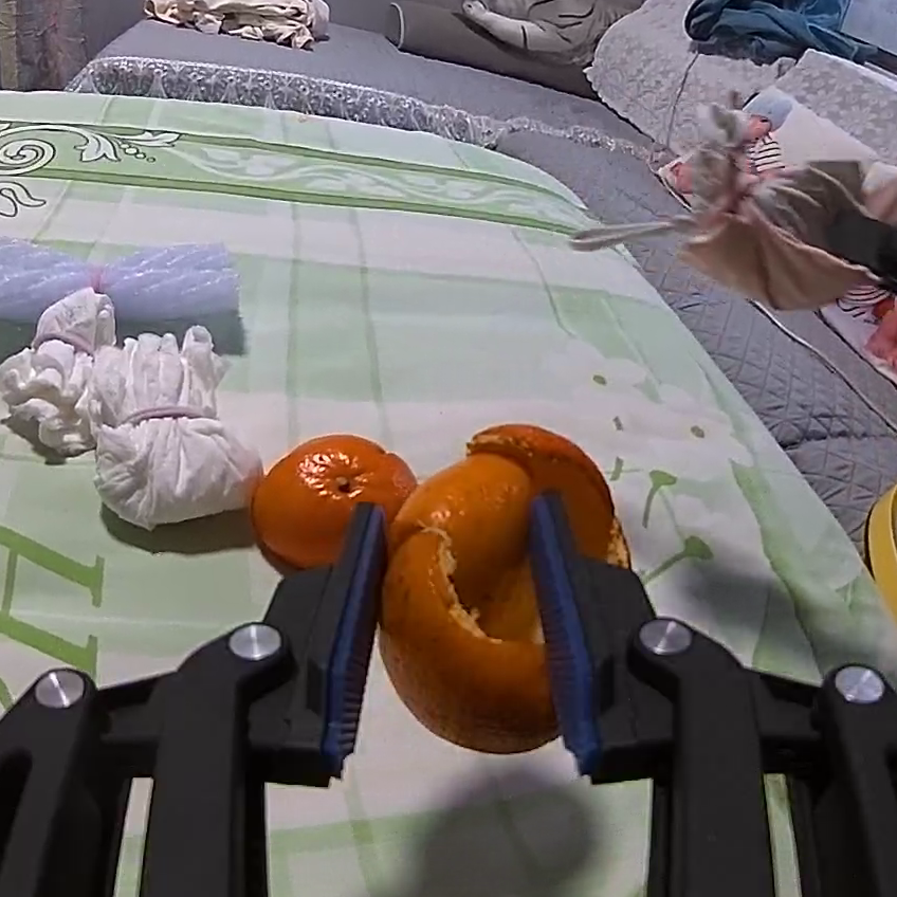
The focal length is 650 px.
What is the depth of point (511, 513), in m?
0.120
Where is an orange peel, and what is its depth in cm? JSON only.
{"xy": [477, 655], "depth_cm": 9.7}
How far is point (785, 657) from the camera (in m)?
0.236
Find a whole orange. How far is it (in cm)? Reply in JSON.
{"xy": [318, 491], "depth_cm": 22.1}
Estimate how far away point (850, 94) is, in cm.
127.9
